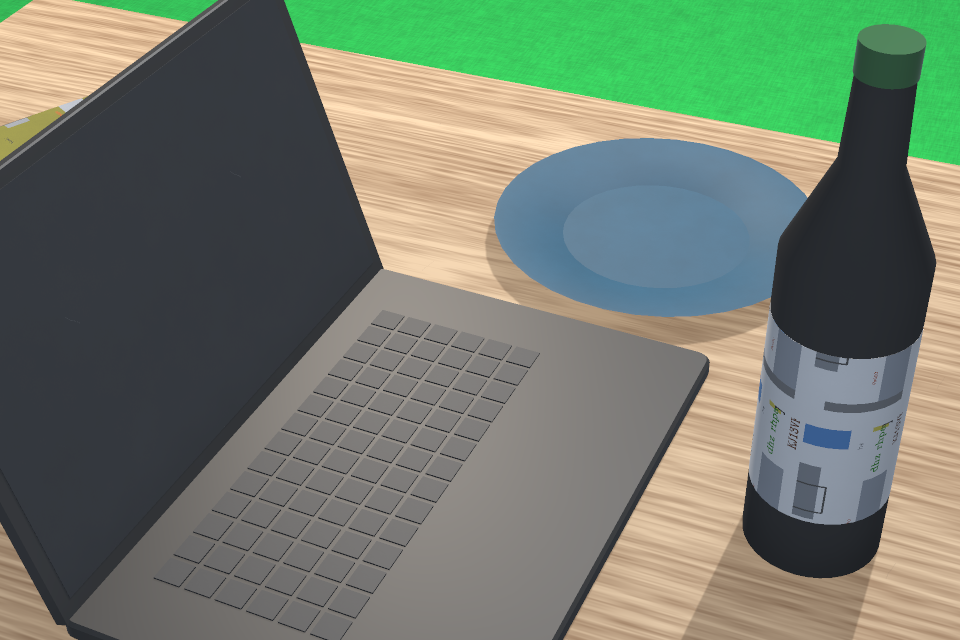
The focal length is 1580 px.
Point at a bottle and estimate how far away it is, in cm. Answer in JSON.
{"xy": [844, 332], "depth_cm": 75.5}
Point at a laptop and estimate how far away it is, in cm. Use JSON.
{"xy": [287, 382], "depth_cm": 97.0}
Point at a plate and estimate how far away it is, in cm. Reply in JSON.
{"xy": [649, 226], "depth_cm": 112.3}
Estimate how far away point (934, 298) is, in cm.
105.8
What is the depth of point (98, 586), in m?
0.833
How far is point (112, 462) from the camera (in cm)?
84.3
